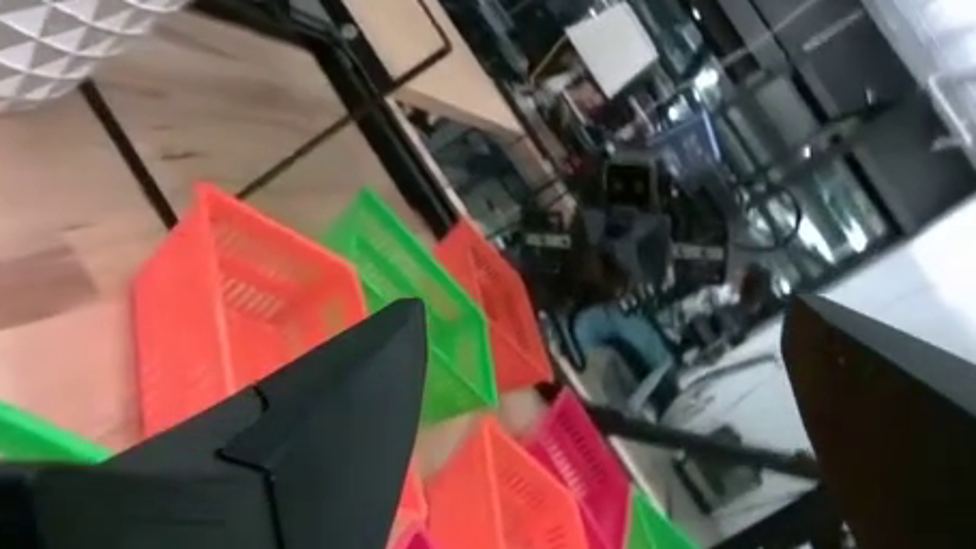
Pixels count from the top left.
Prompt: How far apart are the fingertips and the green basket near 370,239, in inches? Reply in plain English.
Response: From the end effector fingertips to the green basket near 370,239 it is 16.5in.

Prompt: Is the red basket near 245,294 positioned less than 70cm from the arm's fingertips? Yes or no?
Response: Yes.

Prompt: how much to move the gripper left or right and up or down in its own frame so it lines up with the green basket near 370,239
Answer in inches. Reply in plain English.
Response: Aligning the claw with the green basket near 370,239 in the gripper's own frame takes 5.3in to the left and 5.5in down.

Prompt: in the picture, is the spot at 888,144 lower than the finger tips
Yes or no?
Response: No.

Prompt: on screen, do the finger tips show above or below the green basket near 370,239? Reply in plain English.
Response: In the picture, the finger tips are below the green basket near 370,239.

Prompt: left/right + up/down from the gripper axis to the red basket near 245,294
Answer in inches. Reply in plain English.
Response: Aligning the claw with the red basket near 245,294 in gripper coordinates takes 6.7in to the left and 4.6in down.

